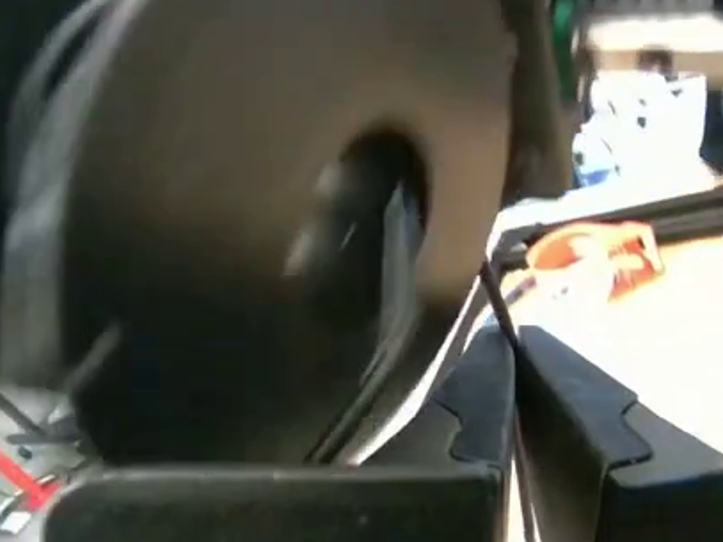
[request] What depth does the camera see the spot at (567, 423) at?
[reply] About 6.5 centimeters from the camera.
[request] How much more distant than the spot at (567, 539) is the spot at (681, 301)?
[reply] Close to 39.5 centimeters.
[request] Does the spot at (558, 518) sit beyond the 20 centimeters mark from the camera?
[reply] no
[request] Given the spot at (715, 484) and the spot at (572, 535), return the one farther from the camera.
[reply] The spot at (572, 535) is farther.
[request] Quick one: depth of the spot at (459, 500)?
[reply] The spot at (459, 500) sits about 3.4 centimeters away.
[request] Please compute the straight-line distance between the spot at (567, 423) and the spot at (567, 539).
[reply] Roughly 1.5 centimeters.
